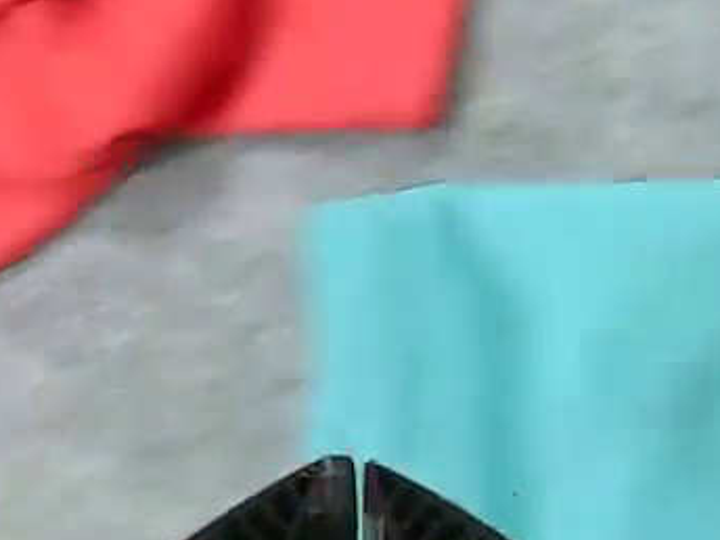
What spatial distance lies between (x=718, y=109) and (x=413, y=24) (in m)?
0.080

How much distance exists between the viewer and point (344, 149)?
244 millimetres

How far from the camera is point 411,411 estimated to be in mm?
234

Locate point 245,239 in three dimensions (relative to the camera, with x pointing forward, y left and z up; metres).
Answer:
(0.242, 0.029, 0.008)

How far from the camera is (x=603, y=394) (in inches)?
9.13

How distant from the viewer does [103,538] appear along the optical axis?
0.234 meters

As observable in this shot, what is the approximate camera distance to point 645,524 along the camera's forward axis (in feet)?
0.746

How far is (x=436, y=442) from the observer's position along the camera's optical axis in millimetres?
232

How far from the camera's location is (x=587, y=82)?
24.2cm

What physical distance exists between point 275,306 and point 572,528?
0.091m

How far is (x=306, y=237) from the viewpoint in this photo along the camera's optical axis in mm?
241

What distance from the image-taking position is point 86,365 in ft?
0.788

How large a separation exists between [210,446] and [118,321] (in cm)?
3.9

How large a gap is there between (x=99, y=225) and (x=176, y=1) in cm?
5.9

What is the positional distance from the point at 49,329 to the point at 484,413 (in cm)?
11.1

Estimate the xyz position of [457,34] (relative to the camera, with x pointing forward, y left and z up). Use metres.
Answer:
(0.245, -0.025, 0.060)

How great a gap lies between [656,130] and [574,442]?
0.081m

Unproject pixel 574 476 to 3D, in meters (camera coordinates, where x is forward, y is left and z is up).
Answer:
(0.230, -0.053, -0.050)
